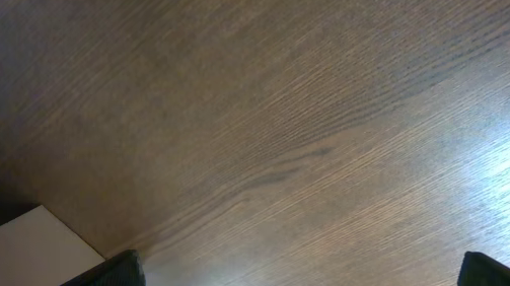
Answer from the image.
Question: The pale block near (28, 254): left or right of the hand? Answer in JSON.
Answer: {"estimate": "left"}

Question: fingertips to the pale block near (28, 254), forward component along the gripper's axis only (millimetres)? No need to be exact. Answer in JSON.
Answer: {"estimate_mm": 171}

